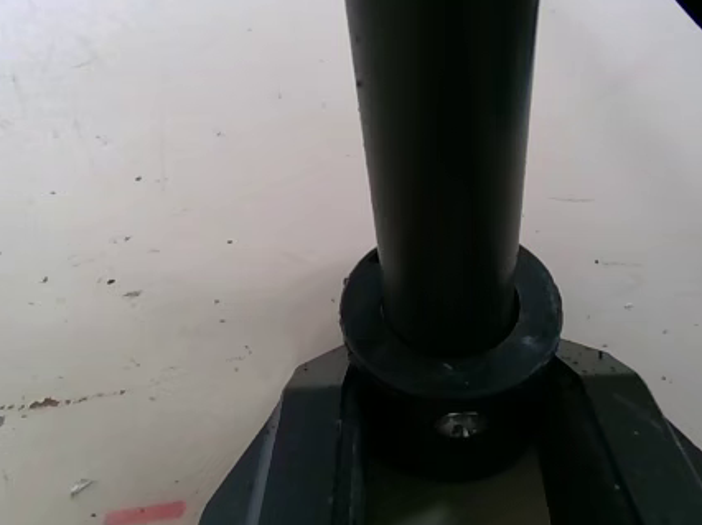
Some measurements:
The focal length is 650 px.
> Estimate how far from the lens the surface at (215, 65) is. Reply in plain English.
In this image, the depth of the surface at (215, 65) is roughly 16.4 centimeters.
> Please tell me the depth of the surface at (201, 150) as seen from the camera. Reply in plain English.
The z-distance from the camera to the surface at (201, 150) is 14.2 centimeters.
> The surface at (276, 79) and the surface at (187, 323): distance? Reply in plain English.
Going straight from the surface at (276, 79) to the surface at (187, 323) covers 7.2 centimeters.
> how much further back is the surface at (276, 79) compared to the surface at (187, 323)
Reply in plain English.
The camera's distance to the surface at (276, 79) is greater than its distance to the surface at (187, 323) by 4.6 centimeters.
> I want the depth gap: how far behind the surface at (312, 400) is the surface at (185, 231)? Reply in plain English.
The depth of the surface at (185, 231) minus the depth of the surface at (312, 400) comes out to 5.0 centimeters.
